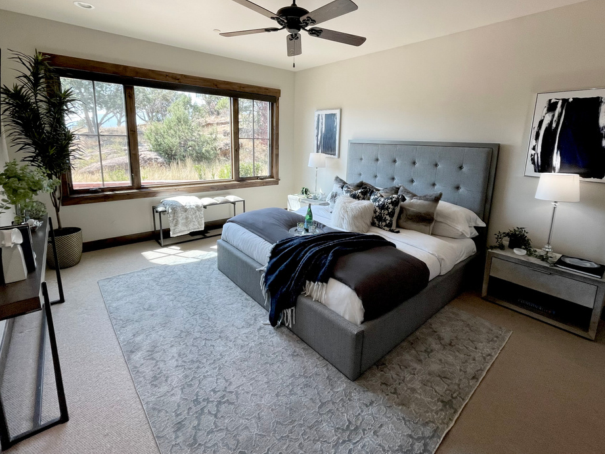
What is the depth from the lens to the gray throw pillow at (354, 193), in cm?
370.5
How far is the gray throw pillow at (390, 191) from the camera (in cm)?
373.4
